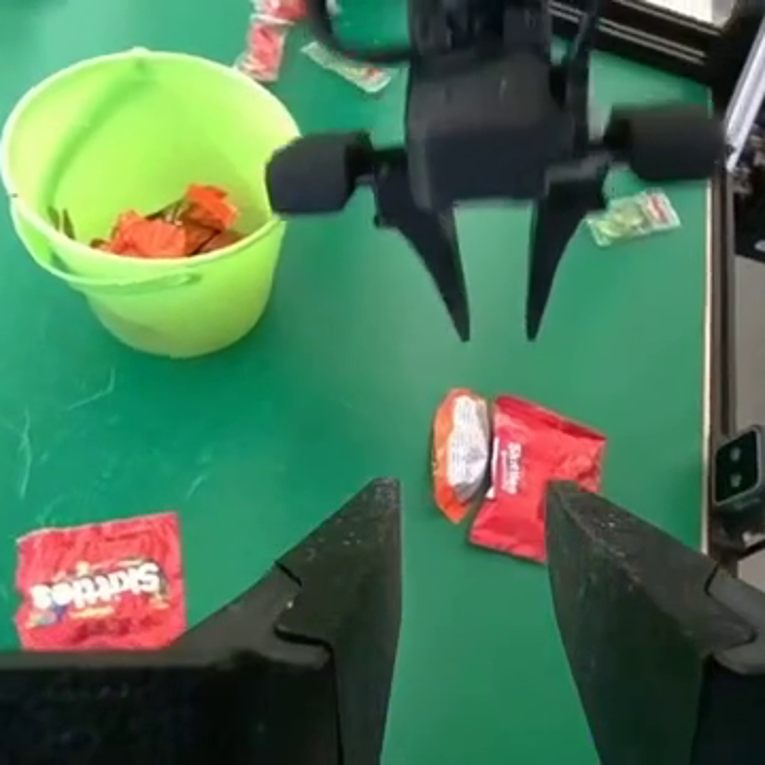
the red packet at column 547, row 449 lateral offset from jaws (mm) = right by 70
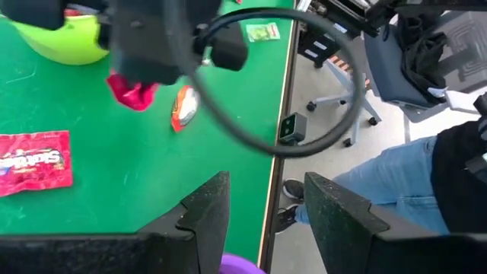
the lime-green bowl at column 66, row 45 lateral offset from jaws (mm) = left by 228
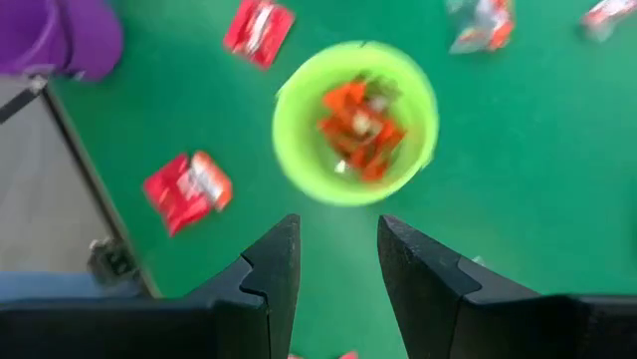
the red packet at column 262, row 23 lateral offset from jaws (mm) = left by 83
